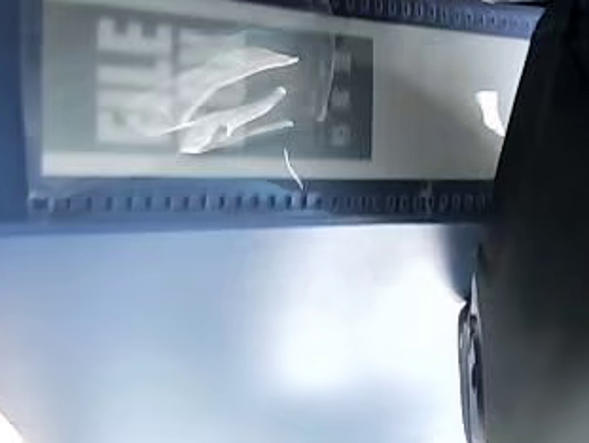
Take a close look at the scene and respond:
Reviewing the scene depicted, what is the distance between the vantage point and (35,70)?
0.075 m

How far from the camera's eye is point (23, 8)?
73 mm

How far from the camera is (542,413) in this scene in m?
0.067

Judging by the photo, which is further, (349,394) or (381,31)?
(349,394)

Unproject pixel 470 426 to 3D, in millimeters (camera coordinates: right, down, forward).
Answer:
(29, 34, 93)

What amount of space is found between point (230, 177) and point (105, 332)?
4.0cm

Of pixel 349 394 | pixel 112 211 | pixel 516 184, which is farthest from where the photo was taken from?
pixel 349 394

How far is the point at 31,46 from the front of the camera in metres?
0.075

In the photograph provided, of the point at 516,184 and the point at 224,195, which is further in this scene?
the point at 224,195

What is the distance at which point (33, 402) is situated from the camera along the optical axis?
127 millimetres

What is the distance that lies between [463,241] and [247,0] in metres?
0.047

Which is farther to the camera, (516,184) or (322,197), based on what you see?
(322,197)

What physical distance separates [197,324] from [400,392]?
0.061 meters

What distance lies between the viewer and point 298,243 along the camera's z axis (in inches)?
3.27

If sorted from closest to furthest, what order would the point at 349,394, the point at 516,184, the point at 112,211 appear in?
the point at 516,184
the point at 112,211
the point at 349,394

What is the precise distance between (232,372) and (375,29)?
0.249 ft

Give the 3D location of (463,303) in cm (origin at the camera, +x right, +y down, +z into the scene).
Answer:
(3.0, 1.5, 10.1)

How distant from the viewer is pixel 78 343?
10.7 centimetres

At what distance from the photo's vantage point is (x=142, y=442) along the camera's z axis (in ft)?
0.511

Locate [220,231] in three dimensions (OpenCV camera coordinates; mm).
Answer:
(-9, 1, 79)

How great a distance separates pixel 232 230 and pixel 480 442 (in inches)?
2.02

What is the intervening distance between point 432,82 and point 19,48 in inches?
2.10

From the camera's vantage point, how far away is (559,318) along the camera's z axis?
0.189ft
